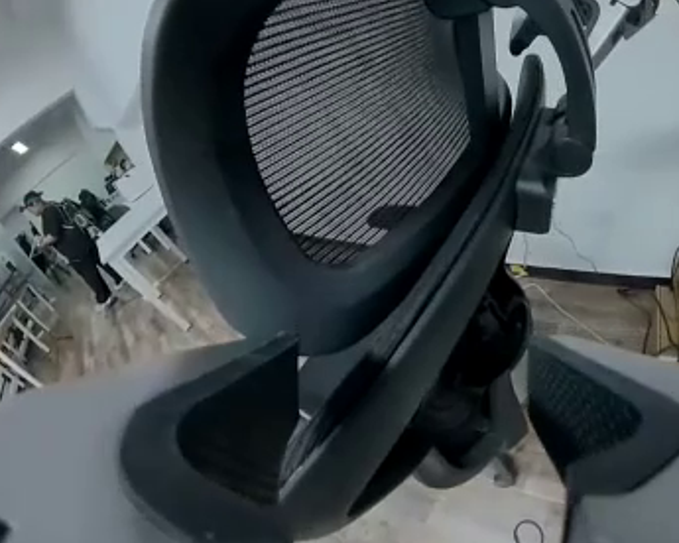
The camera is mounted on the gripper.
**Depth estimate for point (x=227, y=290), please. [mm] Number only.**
121

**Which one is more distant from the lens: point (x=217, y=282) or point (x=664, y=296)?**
point (x=664, y=296)

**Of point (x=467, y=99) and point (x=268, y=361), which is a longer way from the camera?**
point (x=467, y=99)

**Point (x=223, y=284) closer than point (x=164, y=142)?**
no

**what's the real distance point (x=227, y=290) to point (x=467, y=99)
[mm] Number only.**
153

